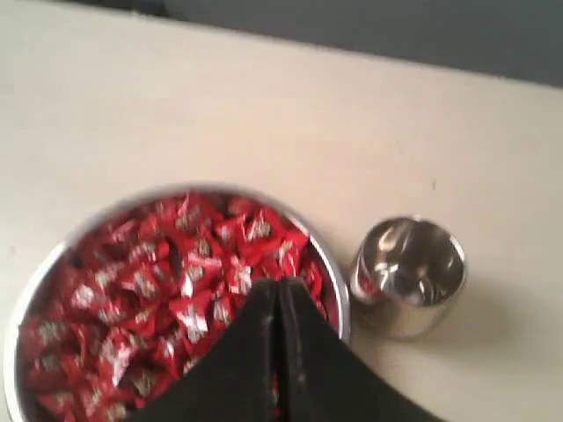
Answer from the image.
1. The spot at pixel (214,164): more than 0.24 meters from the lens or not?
yes
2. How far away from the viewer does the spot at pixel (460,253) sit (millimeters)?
286
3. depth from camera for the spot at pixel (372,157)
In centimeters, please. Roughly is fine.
44
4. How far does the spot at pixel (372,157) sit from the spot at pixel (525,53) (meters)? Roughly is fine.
0.51
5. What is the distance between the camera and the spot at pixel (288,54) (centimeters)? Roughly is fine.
55
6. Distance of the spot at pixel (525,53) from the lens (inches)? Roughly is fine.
30
